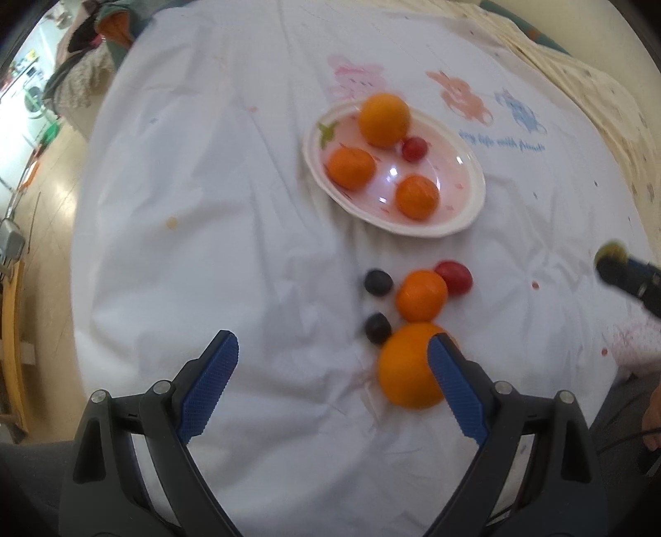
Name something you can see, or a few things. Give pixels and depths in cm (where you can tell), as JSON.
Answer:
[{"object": "red tomato", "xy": [414, 148], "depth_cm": 24.9}, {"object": "white cloth", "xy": [207, 206], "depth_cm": 19.1}, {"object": "pink plate", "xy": [462, 165], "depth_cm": 25.4}, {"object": "cream cloth", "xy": [578, 83]}]

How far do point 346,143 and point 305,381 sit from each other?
0.239m

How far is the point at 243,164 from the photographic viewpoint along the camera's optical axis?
0.220 meters

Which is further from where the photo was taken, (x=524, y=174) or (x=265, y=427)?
(x=524, y=174)

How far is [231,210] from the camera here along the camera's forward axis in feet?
0.647

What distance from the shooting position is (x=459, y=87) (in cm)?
32.5

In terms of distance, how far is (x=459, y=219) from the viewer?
0.715 ft

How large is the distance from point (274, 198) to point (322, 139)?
8.9 centimetres

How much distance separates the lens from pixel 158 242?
0.571ft

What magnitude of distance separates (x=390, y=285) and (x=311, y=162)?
0.130 metres

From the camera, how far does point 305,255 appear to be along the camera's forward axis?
19.8 cm

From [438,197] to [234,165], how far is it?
0.194 m

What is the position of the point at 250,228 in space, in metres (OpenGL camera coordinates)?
(-0.065, 0.029, -0.195)

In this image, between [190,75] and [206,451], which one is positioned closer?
[206,451]

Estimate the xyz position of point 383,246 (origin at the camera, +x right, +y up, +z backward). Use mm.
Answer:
(46, 16, -222)

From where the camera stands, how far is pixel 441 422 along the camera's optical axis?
0.161 meters

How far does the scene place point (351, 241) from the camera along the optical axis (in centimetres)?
21.9

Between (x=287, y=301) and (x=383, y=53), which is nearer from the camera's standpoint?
(x=287, y=301)
